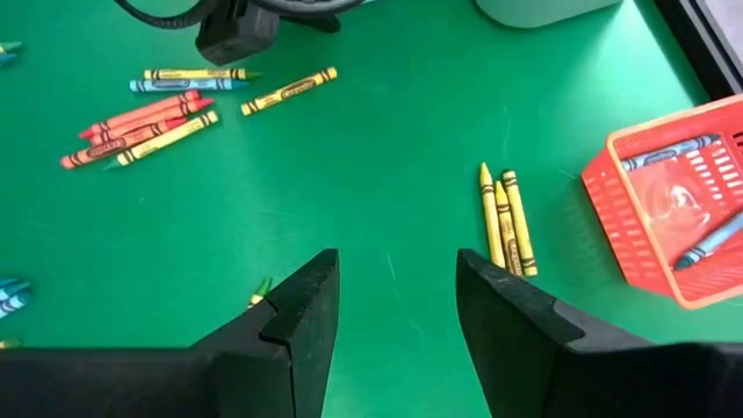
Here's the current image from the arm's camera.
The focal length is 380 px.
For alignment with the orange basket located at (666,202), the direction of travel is right.
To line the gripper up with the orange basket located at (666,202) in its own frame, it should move 21.5cm to the right and 4.2cm down.
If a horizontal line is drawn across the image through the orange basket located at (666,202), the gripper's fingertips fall below it.
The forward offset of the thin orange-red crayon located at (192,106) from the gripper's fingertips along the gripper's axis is 19.7cm.
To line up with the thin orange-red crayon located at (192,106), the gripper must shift left.
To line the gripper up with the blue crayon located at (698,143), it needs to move 24.3cm to the right.
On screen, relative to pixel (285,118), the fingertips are lower.
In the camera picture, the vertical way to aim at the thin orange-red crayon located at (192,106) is up.
